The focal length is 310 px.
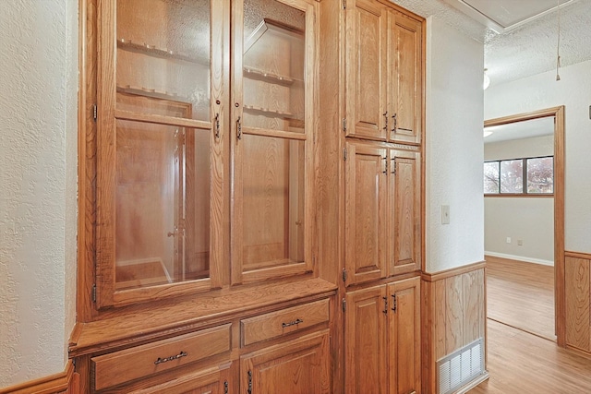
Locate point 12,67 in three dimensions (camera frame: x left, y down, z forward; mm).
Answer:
(725, -331, 795)

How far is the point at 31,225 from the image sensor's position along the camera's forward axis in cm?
82

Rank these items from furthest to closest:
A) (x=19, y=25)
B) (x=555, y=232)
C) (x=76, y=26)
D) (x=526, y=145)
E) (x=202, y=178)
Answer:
(x=526, y=145) > (x=555, y=232) > (x=202, y=178) > (x=76, y=26) > (x=19, y=25)

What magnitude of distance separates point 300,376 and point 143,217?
40.7 inches

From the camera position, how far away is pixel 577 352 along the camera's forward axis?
2.61 meters

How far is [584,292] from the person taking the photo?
2.59 metres

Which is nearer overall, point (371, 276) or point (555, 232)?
point (371, 276)

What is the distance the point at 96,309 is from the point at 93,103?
2.43 ft

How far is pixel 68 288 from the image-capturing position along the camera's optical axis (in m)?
0.94

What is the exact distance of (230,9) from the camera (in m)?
1.41

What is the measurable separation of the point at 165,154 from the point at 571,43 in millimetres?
2951

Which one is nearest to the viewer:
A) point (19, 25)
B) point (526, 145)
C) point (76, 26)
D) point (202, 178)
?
point (19, 25)

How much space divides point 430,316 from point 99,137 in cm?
199

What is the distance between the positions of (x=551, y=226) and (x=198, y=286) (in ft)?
21.3

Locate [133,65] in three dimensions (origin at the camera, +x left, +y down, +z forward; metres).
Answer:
(0.66, -0.54, 1.27)

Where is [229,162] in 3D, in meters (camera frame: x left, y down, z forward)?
(0.30, -0.16, 1.41)

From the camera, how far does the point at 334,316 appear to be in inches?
62.8

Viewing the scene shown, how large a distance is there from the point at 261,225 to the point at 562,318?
2.91m

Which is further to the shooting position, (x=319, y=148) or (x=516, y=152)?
(x=516, y=152)

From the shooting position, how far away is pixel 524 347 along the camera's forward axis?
270 centimetres

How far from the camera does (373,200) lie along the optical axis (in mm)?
1722

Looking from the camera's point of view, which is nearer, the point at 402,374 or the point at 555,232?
the point at 402,374

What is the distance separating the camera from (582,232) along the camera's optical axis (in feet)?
8.64
